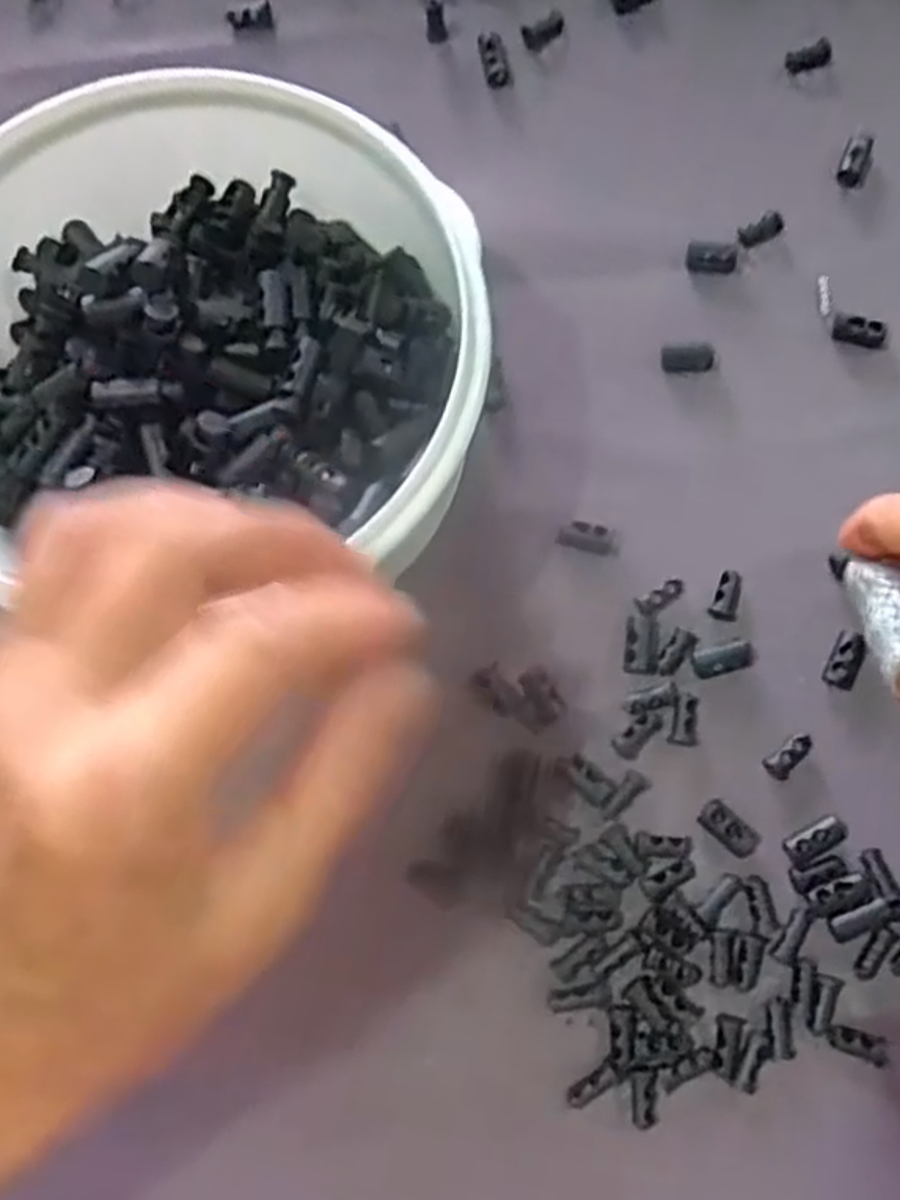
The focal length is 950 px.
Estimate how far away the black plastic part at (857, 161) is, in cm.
35.0
